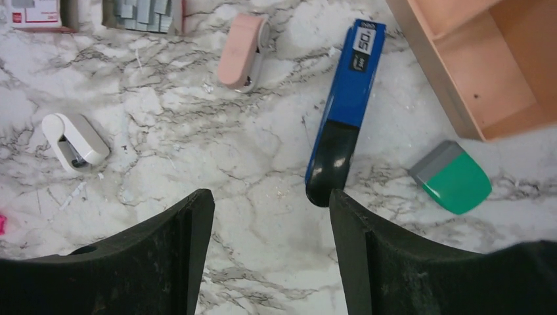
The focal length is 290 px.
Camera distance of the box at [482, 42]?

22.4cm.

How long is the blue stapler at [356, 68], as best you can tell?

14.3cm.

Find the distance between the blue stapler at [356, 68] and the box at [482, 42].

10.9cm.

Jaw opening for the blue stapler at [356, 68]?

2.9cm.

